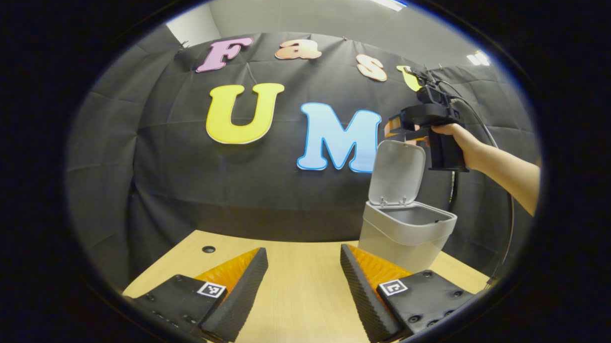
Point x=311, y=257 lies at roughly 0.56 metres from the camera.
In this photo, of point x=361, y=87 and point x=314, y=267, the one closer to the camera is point x=314, y=267.
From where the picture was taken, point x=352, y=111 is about 0.72 metres away.
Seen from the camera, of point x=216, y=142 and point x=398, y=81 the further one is point x=398, y=81.
